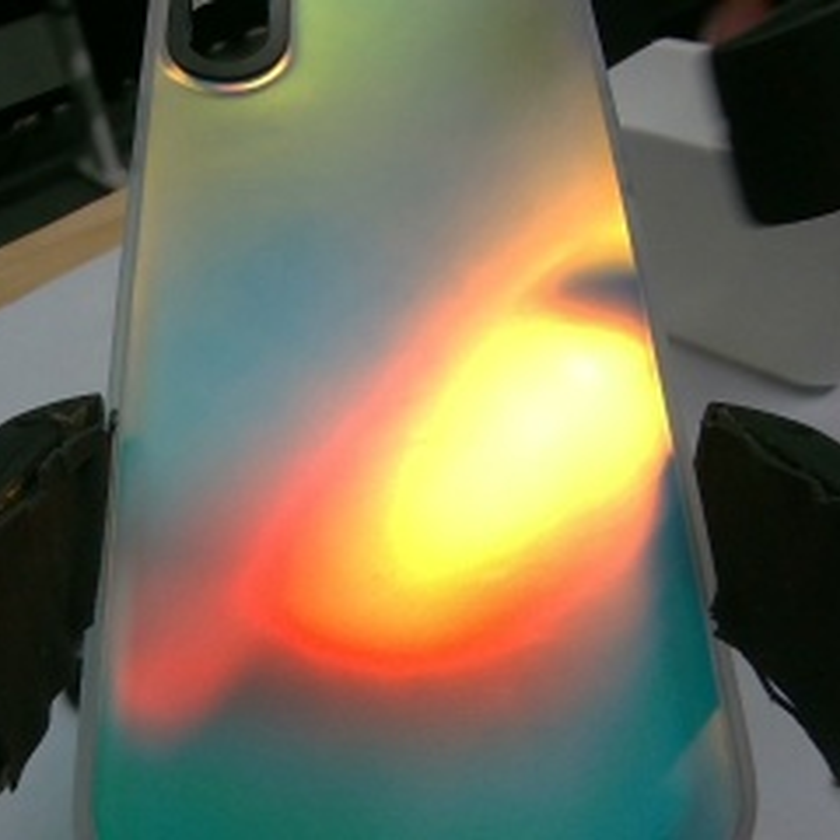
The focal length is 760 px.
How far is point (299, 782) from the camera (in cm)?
7.6
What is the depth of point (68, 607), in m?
0.077
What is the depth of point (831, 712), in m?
0.070
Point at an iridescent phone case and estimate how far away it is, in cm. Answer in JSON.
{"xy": [407, 663], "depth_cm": 8.0}
